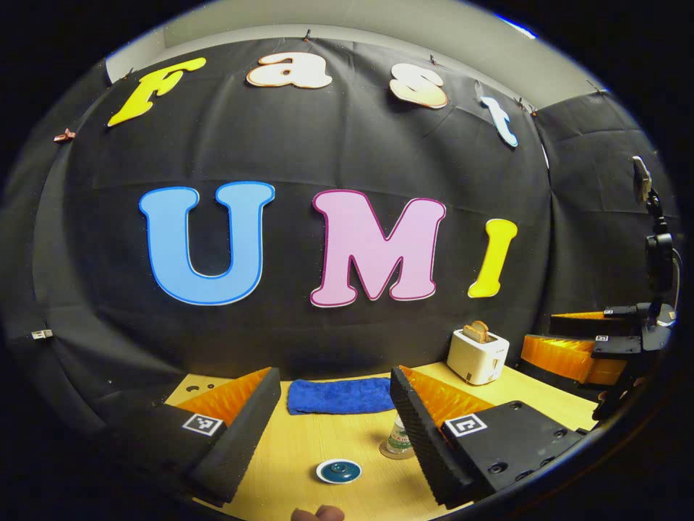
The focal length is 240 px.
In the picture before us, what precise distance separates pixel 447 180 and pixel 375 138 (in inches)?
9.08

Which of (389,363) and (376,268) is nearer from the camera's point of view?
(376,268)

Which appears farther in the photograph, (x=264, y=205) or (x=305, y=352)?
(x=305, y=352)

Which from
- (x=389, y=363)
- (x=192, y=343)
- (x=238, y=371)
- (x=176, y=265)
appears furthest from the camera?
(x=389, y=363)

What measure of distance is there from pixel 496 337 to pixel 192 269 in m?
0.871

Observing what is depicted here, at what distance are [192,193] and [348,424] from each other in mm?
714

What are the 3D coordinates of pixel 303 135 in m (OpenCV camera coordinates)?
(-0.093, -0.327, 0.455)

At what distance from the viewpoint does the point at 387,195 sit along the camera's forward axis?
0.518 m

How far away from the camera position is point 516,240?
643mm

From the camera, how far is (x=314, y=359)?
1.948 ft

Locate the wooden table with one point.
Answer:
[302,442]

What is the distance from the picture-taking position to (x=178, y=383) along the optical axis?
0.520 metres

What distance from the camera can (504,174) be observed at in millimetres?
590

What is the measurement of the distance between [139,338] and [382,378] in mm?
754

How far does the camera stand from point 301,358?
58.4 cm

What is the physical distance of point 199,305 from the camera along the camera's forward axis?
17.86 inches

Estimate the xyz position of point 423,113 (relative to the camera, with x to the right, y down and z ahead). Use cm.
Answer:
(23.0, -47.7, 51.6)

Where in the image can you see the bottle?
[399,436]

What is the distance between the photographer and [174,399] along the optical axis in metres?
0.411
